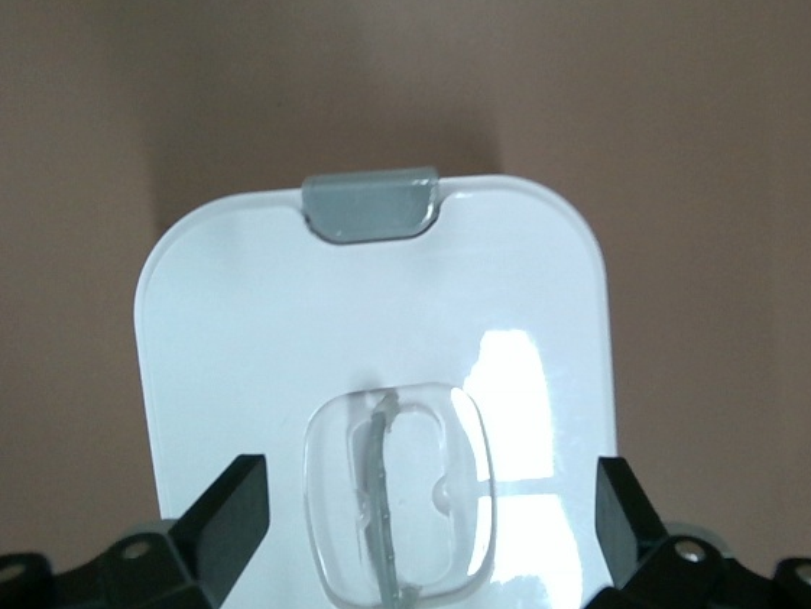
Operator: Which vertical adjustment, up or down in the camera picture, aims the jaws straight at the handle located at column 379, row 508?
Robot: down
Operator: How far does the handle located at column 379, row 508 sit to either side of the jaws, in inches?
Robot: left: 1.4 inches
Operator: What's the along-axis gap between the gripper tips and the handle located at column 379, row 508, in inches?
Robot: 4.6 inches
